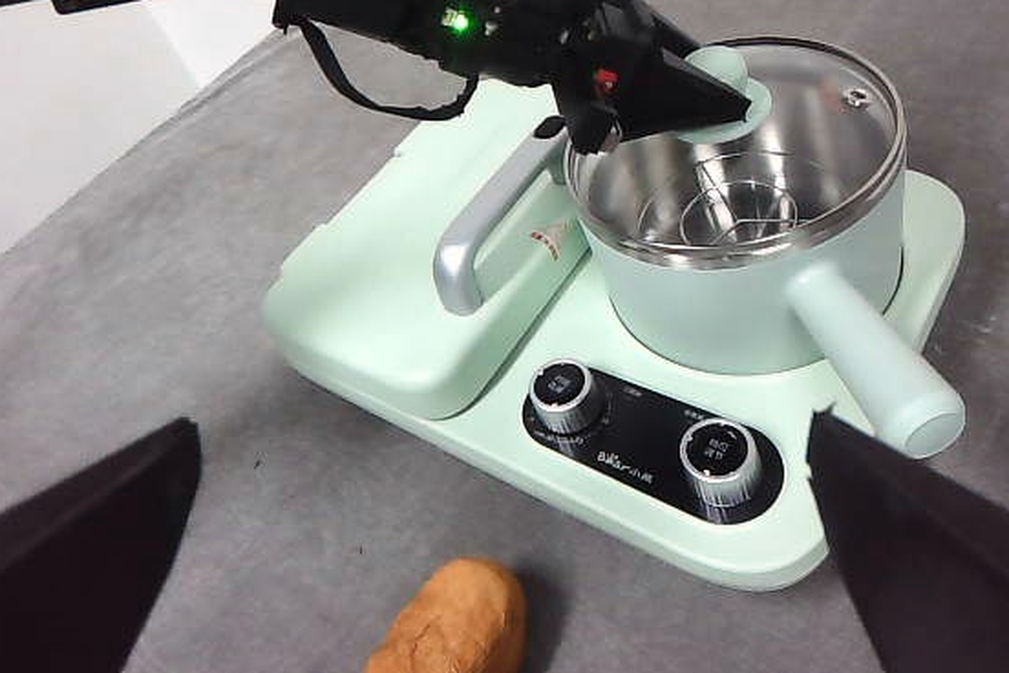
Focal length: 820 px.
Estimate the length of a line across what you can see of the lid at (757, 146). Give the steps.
Actual span ≈ 15.2 cm
Edge pixels: (574, 196), (900, 108)
Span in pixels = √((900 − 574)² + (196 − 108)²) = 338 px
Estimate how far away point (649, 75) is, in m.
0.354
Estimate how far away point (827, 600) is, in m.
0.374
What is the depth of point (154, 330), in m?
0.676
